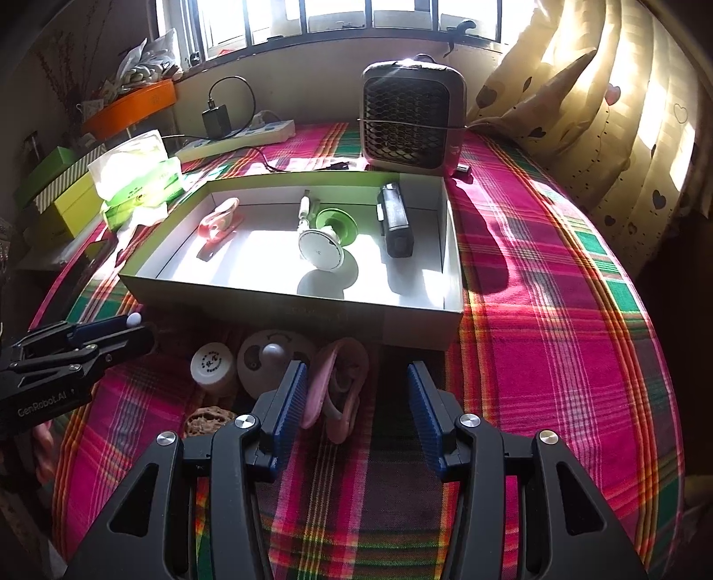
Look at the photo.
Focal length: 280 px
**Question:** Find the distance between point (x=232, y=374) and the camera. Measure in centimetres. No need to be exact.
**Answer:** 13cm

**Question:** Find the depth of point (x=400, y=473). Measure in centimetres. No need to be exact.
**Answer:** 11cm

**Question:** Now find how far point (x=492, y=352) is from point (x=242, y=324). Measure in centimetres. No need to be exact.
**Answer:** 15cm

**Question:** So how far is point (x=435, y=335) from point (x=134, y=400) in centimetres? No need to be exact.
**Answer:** 20cm

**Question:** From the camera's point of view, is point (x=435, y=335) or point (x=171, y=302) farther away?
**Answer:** Point (x=171, y=302)

